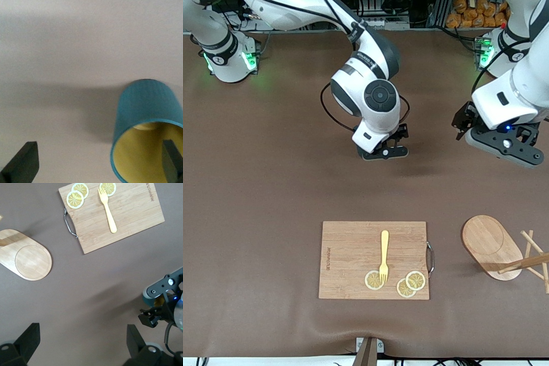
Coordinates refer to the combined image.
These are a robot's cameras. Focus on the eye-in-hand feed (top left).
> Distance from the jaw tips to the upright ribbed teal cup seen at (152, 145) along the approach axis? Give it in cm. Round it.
Roughly 7 centimetres.
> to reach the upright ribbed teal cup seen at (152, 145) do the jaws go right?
Yes.
